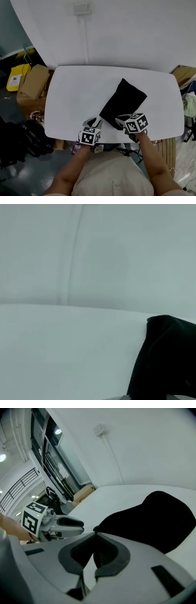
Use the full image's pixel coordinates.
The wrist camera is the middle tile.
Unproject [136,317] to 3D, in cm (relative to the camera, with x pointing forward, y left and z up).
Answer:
(48.3, -14.5, -5.8)

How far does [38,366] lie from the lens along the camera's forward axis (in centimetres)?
22.2

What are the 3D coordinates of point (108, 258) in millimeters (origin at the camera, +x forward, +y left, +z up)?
(539, -36, 177)

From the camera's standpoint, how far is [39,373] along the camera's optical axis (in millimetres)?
206

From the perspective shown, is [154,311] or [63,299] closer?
[63,299]

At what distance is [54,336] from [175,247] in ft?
2.173

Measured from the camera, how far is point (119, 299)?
23.58 inches

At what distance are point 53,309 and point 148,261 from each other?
1.477 feet

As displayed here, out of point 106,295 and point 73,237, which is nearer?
point 73,237

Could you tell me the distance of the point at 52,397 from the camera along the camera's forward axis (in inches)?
6.44

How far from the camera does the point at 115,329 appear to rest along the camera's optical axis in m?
0.374

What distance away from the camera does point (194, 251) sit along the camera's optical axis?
59.9 cm

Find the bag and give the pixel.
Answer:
[187,365]

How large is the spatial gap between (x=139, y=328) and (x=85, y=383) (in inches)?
10.41

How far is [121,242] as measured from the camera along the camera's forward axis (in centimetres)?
52.7

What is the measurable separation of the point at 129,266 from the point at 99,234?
18.1 cm

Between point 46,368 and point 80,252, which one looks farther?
point 80,252

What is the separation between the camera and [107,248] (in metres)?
0.527
